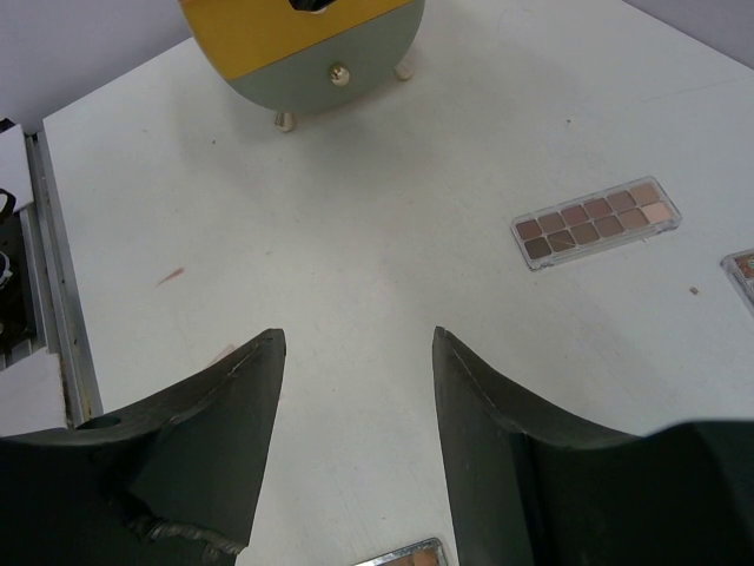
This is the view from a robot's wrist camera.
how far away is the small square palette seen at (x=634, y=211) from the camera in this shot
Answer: 39.6cm
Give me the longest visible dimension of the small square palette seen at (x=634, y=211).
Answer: 13.4cm
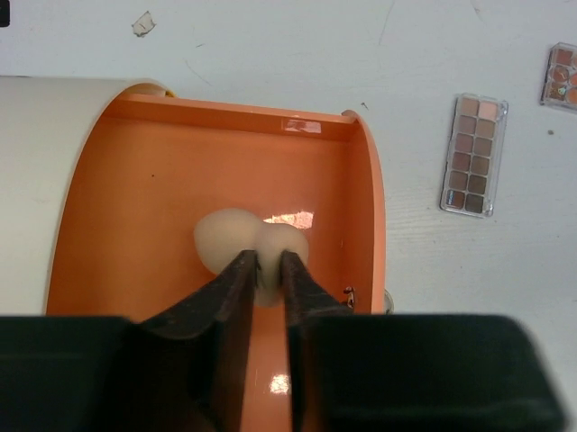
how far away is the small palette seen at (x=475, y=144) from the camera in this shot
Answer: 37.8cm
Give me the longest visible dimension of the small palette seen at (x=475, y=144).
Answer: 13.0cm
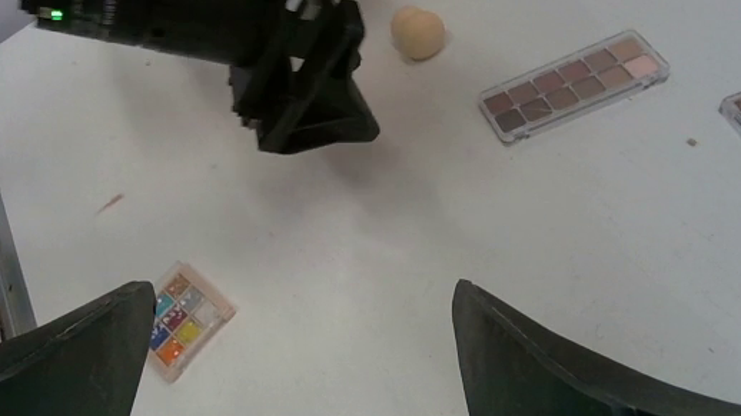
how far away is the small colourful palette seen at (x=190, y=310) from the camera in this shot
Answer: 43.2cm
